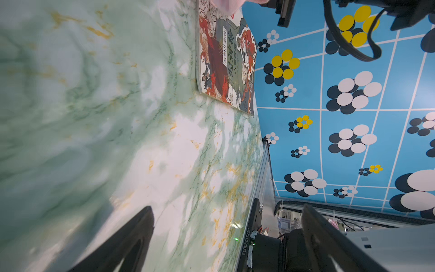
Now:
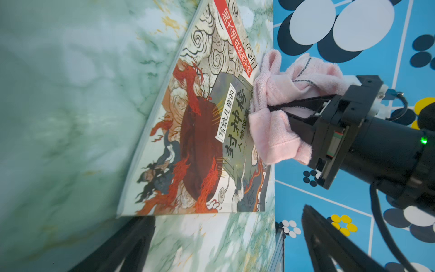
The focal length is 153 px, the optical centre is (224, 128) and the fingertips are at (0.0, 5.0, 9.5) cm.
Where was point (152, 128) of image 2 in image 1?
[200, 55]
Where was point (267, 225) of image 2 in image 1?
[256, 133]
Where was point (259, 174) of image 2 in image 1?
[247, 91]
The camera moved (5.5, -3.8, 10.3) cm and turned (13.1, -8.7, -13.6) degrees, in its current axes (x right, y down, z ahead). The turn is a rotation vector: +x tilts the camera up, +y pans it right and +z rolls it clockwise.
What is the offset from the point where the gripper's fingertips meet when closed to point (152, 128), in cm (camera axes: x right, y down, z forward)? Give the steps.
Match in image 1: (200, 55)
Lens distortion: small
With the camera's turn undone = (200, 55) rotated by (-13.1, 8.7, 13.6) degrees = (237, 94)
Disparity in x = 237 - 152 = 85 px
Pixels from centre = 237 - 224 = 13 px
Depth = (focal length * move right - pixels from centre * move ahead) / disparity = (153 * 5.5 - 13 * 10.3) / 85 = (841.5 - 133.9) / 85 = 707.6 / 85 = 8.3 cm
Right of the camera = (x - centre x) * depth / focal length = (152 - 224) * 8.3 / 153 = -3.9 cm
Down from the camera = (y - centre y) * depth / focal length = (128 - 128) * 8.3 / 153 = 0.0 cm
Offset = (right, down, depth) - fingertips = (-3.9, 0.0, 8.3) - (0.0, 5.0, 9.5) = (-3.9, -5.0, -1.2) cm
Between the fingers? no
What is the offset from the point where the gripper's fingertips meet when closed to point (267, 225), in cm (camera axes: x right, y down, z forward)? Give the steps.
Match in image 1: (256, 133)
Lens distortion: small, but non-square pixels can throw off triangulation
Estimated depth ~ 27.4 cm
Right of the camera ~ 7.7 cm
Down from the camera ~ 16.5 cm
Offset = (right, down, depth) - fingertips = (7.7, 16.5, 27.4) - (0.0, 5.0, 9.5) = (7.7, 11.5, 17.9) cm
Between the fingers? no
